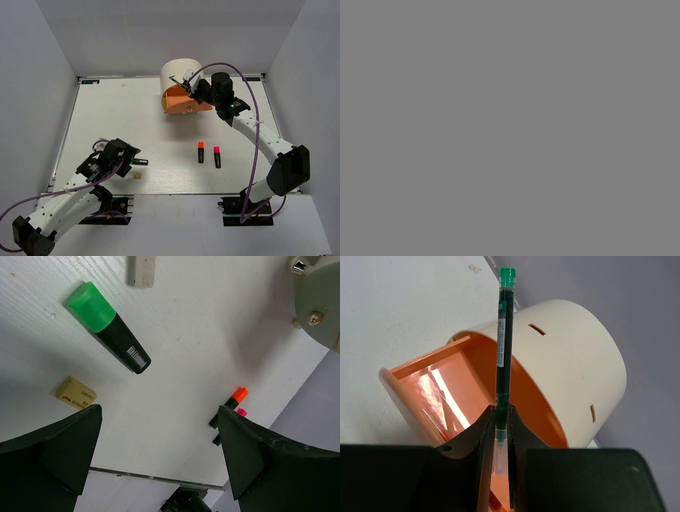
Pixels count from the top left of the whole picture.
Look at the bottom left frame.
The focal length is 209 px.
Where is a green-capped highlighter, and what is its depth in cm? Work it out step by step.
Position in the image: (105, 334)
Edge pixels: (75, 290), (142, 372)
Size in the image = √((142 − 75)² + (372 − 290)²) = 106 px
True size ≈ 10.3 cm
Distance from the camera = focal length × true size / size in the image = 209 × 10.3 / 106 = 20.3 cm
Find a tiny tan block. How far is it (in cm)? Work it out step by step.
Position in the image: (75, 393)
Edge pixels: (69, 404), (82, 383)
Size in the image = √((82 − 69)² + (404 − 383)²) = 25 px
True size ≈ 2.3 cm
Distance from the camera = focal length × true size / size in the image = 209 × 2.3 / 25 = 19.2 cm
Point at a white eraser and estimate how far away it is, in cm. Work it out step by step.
Position in the image: (142, 270)
Edge pixels: (127, 271), (154, 272)
Size in the image = √((154 − 127)² + (272 − 271)²) = 27 px
True size ≈ 2.4 cm
Distance from the camera = focal length × true size / size in the image = 209 × 2.4 / 27 = 18.6 cm
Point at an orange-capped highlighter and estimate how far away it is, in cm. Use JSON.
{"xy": [234, 400], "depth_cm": 42.8}
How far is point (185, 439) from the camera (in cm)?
40.3
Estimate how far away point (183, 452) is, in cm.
42.5
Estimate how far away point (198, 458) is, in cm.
48.8
